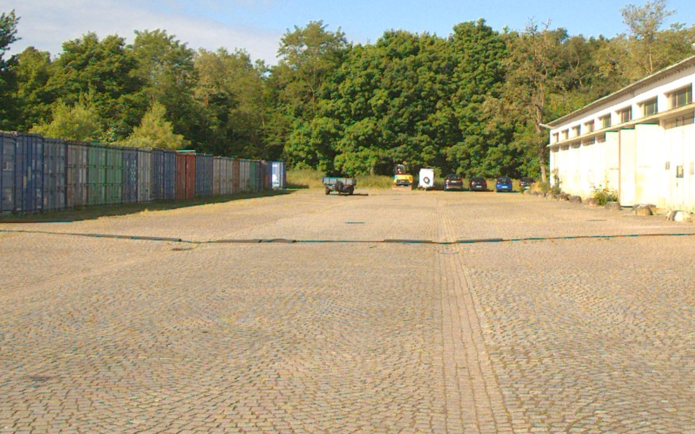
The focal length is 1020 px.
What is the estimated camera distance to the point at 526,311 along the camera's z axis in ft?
39.6

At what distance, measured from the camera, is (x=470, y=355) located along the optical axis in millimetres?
9279

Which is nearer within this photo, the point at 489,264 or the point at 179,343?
the point at 179,343

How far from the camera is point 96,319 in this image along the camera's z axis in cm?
1119

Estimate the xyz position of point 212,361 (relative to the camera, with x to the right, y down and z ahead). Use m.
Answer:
(-1.12, 1.15, 8.72)

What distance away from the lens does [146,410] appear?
6860 mm

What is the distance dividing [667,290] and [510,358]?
5.58 m

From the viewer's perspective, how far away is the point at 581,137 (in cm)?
6548

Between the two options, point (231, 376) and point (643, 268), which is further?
point (643, 268)

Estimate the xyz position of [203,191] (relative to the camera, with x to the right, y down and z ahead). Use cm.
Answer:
(-874, -152, 6357)

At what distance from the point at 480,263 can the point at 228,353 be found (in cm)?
1085

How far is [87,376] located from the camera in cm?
803

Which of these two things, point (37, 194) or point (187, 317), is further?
point (37, 194)

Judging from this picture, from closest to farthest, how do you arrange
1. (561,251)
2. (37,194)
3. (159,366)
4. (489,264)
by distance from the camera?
1. (159,366)
2. (489,264)
3. (561,251)
4. (37,194)

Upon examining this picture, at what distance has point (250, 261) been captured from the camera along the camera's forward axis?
1932 cm

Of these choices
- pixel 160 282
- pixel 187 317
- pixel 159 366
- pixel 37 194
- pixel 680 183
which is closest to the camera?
pixel 159 366

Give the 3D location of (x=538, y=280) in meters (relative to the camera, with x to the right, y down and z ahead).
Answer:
(2.93, 0.94, 15.63)

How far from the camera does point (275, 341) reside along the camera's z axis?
9750 millimetres

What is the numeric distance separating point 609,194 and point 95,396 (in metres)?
44.6

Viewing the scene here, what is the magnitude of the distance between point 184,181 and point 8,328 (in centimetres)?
4763

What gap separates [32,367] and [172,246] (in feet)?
54.9

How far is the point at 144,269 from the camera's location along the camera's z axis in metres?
18.6

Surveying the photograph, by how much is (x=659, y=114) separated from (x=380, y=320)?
3398cm
